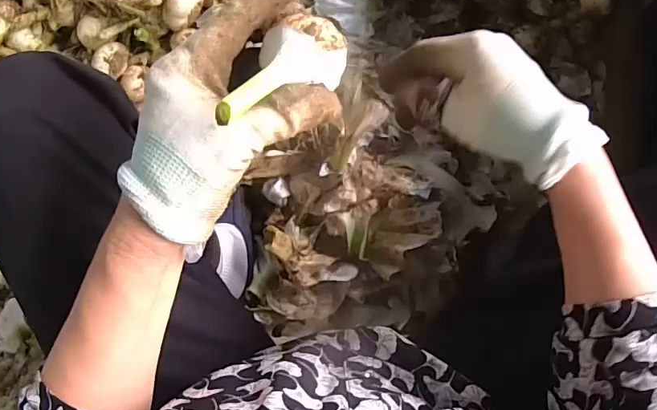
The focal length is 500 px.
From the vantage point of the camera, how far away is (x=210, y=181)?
22.7 cm

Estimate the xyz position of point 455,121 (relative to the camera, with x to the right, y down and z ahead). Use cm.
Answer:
(7.3, -5.1, 28.5)

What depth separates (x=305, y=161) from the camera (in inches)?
23.13

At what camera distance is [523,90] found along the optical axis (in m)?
0.257

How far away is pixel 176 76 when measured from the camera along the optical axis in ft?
0.741

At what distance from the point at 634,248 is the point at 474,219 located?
1.118ft

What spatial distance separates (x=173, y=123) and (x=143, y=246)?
0.207ft

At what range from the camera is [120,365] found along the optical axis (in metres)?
0.256

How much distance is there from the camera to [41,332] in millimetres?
316

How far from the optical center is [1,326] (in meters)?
0.607

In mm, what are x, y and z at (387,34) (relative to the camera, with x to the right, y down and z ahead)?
(74, -228, 629)

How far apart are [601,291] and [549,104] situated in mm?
112

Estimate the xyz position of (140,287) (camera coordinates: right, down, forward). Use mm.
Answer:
(-101, 41, 249)

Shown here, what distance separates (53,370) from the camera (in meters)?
0.248

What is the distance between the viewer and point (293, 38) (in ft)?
0.749
